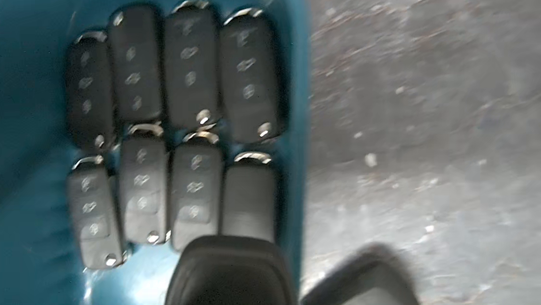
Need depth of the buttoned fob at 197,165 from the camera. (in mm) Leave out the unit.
189

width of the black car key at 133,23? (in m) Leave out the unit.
0.029

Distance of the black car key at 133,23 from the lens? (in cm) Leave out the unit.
19.1

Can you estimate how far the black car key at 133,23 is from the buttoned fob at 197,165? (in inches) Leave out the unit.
3.4

